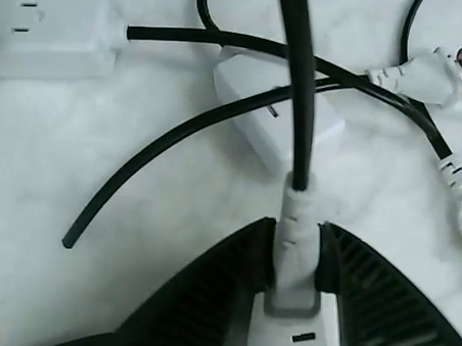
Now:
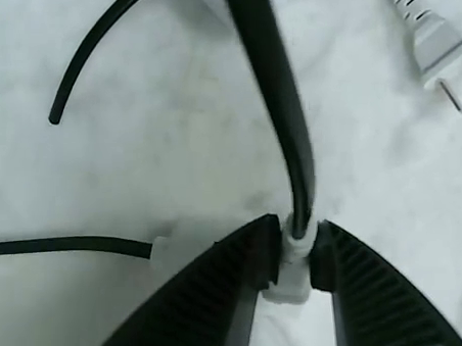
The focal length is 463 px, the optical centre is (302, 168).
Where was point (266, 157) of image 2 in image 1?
hidden
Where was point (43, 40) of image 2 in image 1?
[77, 158]
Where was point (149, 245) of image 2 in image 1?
out of view
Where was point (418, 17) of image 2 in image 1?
out of view
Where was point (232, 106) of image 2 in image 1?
hidden
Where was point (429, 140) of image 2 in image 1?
out of view
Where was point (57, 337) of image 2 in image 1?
out of view
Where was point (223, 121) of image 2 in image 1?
hidden
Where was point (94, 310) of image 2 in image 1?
out of view
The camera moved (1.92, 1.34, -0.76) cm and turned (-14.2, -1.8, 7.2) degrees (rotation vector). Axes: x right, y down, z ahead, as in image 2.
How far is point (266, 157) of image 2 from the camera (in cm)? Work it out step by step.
Same point in image 1: hidden, so can't triangulate
Depth by eye ~ 18.0 cm
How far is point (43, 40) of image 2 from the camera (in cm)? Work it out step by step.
Same point in image 1: (77, 158)
Lens distortion: small
With the camera's turn undone = (77, 158) rotated by (14.2, 1.8, -7.2) degrees = (82, 70)
Shift in x = 82 - 43 = 39 px
Pixels from centre = 82 - 302 = -220 px
Depth = (focal length * move right - pixels from centre * move ahead) / shift = (463 * 1.92 - (-220) * (-0.76)) / 39 = (888.96 - 167.2) / 39 = 721.76 / 39 = 18.5 cm
